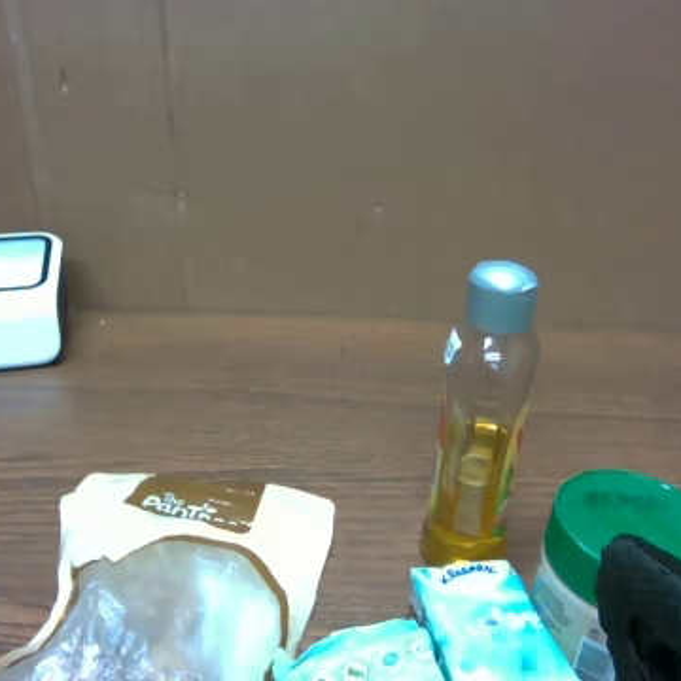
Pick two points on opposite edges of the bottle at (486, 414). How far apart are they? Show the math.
True size: about 3.7 cm
Edges: (441, 409), (522, 419)
Apparent size = sqrt((522 - 441)^2 + (419 - 409)^2) = 82 px
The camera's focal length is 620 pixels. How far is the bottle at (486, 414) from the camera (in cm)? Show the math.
Distance = focal length * true size / apparent size = 620 * 3.7 / 82 = 28.0 cm
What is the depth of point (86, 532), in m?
0.306
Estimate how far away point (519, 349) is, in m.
0.277
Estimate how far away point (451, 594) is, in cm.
27.9
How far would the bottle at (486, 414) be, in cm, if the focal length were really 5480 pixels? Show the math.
Distance = focal length * true size / apparent size = 5480 * 3.7 / 82 = 247.3 cm
